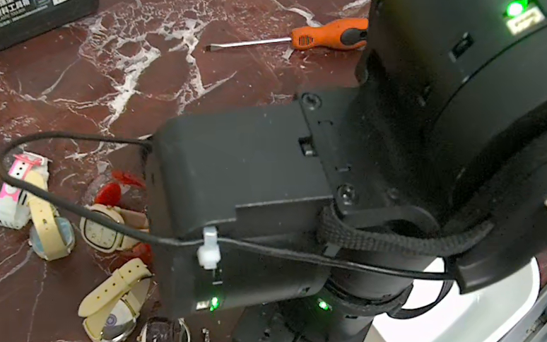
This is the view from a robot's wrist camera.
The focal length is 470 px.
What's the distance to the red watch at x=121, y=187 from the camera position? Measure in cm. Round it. About 44 cm.
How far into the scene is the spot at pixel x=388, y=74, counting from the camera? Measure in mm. About 164 mm.
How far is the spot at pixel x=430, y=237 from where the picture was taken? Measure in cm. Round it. About 15 cm.
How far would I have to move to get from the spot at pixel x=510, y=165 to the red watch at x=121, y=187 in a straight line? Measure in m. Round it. About 0.37 m.
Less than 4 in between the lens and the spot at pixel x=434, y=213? No.
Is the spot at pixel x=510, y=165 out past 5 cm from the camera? Yes.
